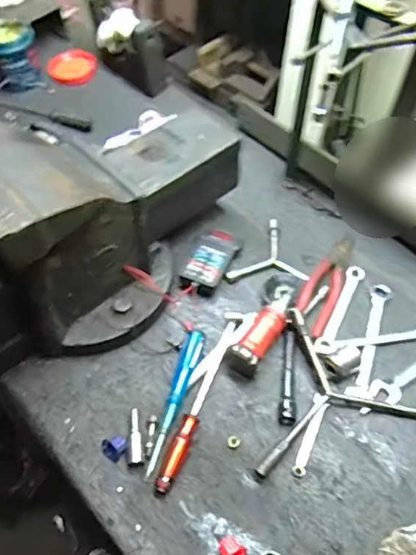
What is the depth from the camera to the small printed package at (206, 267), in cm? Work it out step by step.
Edge pixels: (219, 230), (183, 288)
Actual size across the view: about 10.3 cm
Size in the image = sqrt((219 - 183)^2 + (288 - 230)^2) = 68 px
Focal length: about 530 px
Depth = focal length * actual size / size in the image = 530 * 10.3 / 68 = 80.3 cm
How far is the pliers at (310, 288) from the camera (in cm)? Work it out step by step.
Edge pixels: (352, 240), (311, 335)
Actual size across the view: about 14.8 cm
Size in the image = sqrt((352 - 311)^2 + (335 - 240)^2) = 103 px
Depth = focal length * actual size / size in the image = 530 * 14.8 / 103 = 76.2 cm
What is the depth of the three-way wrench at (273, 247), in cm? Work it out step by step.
Edge pixels: (225, 276), (308, 276)
Actual size across the view: about 12.7 cm
Size in the image = 308 - 225 = 83 px
Depth = focal length * actual size / size in the image = 530 * 12.7 / 83 = 81.1 cm
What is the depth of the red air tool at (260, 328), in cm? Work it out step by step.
Edge pixels: (290, 290), (235, 371)
Actual size across the view: about 13.1 cm
Size in the image = sqrt((290 - 235)^2 + (371 - 290)^2) = 98 px
Depth = focal length * actual size / size in the image = 530 * 13.1 / 98 = 70.8 cm
